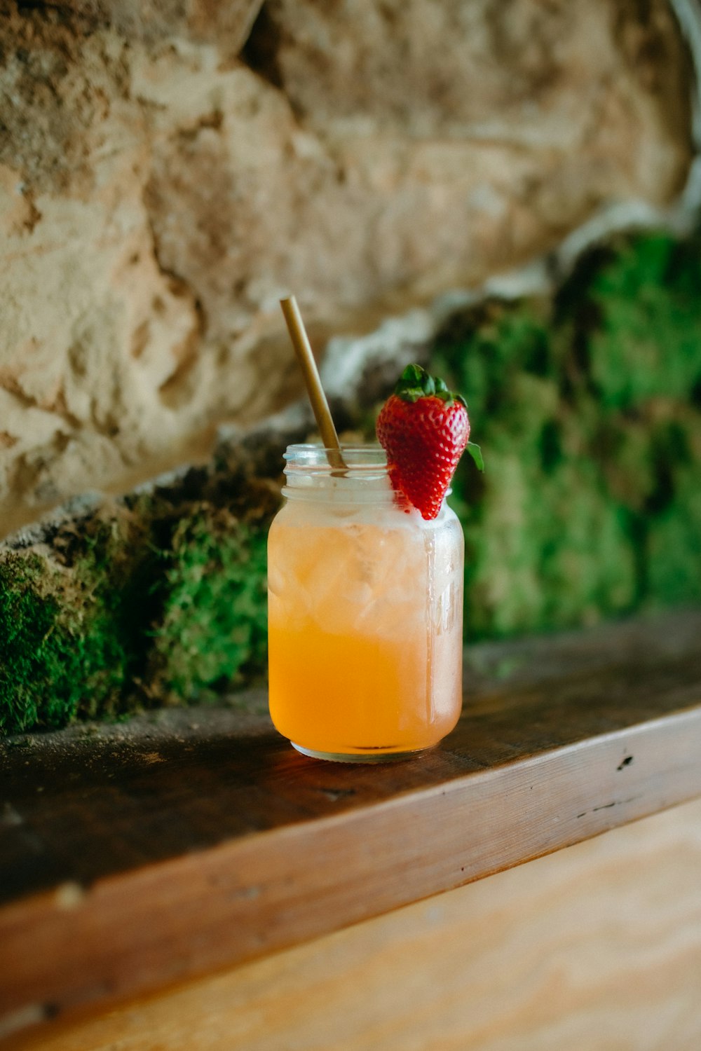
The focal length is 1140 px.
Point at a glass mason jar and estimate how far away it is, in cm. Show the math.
Pixel: (362, 612)
Edges: (344, 451), (378, 760)
Size in the image = √((378 - 344)² + (760 - 451)²) = 311 px
Actual size ≈ 13.0 cm
Depth = focal length × actual size / size in the image = 1140 × 13.0 / 311 = 47.7 cm
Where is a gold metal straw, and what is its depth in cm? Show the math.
Pixel: (313, 382)
Edges: (288, 298), (341, 470)
Size in the image = √((341 - 288)² + (470 - 298)²) = 180 px
Actual size ≈ 7.9 cm
Depth = focal length × actual size / size in the image = 1140 × 7.9 / 180 = 50.0 cm
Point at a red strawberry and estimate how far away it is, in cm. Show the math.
Pixel: (423, 437)
Edges: (419, 365), (427, 518)
Size in the image = √((427 - 419)² + (518 - 365)²) = 153 px
Actual size ≈ 6.2 cm
Depth = focal length × actual size / size in the image = 1140 × 6.2 / 153 = 46.2 cm
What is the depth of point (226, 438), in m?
0.572
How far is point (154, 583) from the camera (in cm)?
53.9
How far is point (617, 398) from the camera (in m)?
0.710
